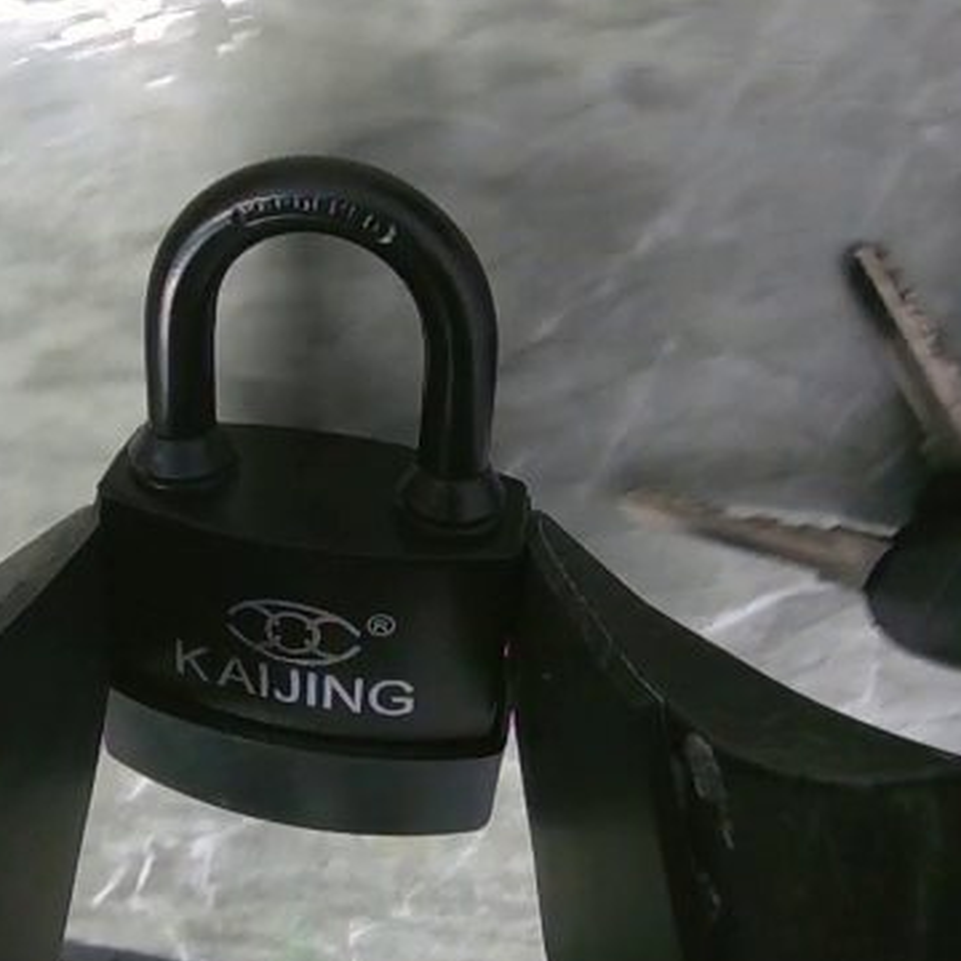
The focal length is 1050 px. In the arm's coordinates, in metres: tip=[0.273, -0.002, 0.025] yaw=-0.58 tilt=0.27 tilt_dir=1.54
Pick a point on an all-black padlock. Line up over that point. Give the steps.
All-black padlock: pixel (308, 617)
Spot straight below the gripper: (310, 527)
Error right in the picture ≈ 0.004 m
Error up in the picture ≈ 0.008 m (measured parallel to the ground, though from here the point appears below the landing spot)
Picture right, in the arm's axes = (cos(yaw), sin(yaw)) = (cos(-0.58), sin(-0.58)) = (0.836, -0.548)
Picture up, in the arm's axes = (-sin(yaw), cos(yaw)) = (0.548, 0.836)
Move = error right × picture right + error up × picture up = 0.004 × (0.836, -0.548) + 0.008 × (0.548, 0.836) = (0.008, 0.004) m
Target = tip + move = (0.273, -0.002) + (0.008, 0.004) = (0.281, 0.002) m
Distance to move = √(0.008² + 0.004²) = 0.009 m
Lined up to begin with (within 0.02 m)? 0.009 < 0.02, so yes
